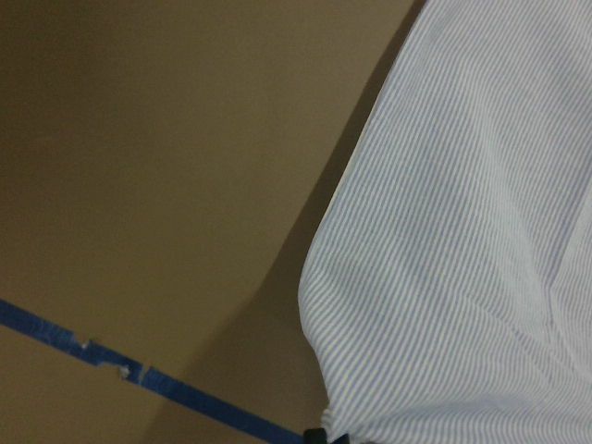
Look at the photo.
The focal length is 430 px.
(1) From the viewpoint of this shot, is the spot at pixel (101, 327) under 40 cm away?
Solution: Yes
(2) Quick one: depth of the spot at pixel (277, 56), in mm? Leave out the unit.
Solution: 216
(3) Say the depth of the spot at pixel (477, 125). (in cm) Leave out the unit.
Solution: 23.8
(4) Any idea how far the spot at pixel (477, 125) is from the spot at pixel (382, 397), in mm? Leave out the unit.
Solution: 153
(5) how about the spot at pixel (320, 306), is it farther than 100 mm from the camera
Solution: Yes
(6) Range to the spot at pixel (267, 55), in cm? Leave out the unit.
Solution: 21.5
